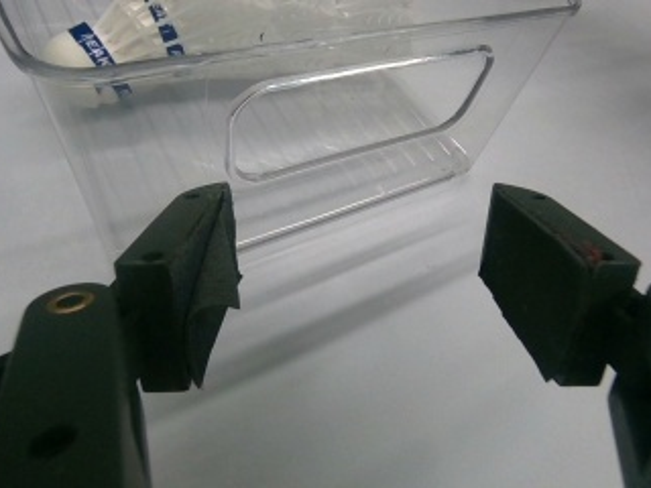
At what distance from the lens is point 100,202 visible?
0.511 ft

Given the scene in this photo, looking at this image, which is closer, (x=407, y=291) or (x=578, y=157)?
(x=407, y=291)

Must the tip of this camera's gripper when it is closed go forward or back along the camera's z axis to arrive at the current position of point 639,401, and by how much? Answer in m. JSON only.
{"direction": "back", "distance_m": 0.040}

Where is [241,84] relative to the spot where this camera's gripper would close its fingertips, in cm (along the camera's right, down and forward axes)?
(-2.6, -2.9, -1.4)

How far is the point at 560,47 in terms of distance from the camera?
29.0 centimetres

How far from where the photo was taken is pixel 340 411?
0.132 meters

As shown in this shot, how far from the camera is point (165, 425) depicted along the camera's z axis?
0.400 ft

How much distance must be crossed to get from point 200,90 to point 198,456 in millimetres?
93

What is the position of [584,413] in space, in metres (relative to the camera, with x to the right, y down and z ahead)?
(0.088, 0.058, 0.146)

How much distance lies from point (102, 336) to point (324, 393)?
8.3cm

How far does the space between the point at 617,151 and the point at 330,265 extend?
0.604ft

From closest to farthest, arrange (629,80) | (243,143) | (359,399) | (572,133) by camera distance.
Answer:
(359,399)
(243,143)
(572,133)
(629,80)

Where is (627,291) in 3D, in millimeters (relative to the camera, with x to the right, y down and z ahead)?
(52, 8, 74)

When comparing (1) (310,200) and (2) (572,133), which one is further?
(2) (572,133)

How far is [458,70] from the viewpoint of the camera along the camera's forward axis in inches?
9.82

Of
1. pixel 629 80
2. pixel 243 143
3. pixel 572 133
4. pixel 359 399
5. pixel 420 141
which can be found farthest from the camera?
pixel 629 80

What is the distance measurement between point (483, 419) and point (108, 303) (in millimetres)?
118

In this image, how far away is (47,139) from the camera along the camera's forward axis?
16.8 centimetres

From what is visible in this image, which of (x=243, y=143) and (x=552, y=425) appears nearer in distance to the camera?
(x=552, y=425)

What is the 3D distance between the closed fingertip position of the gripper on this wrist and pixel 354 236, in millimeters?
62

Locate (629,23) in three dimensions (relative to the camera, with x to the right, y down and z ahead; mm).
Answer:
(240, -174, 338)

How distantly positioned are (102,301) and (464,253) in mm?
138

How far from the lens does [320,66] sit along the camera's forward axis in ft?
0.331

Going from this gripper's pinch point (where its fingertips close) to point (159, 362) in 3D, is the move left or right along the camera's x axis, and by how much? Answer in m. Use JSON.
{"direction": "left", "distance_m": 0.037}

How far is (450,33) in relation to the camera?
0.377ft

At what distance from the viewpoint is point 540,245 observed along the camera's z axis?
0.086 metres

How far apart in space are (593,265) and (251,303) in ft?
0.336
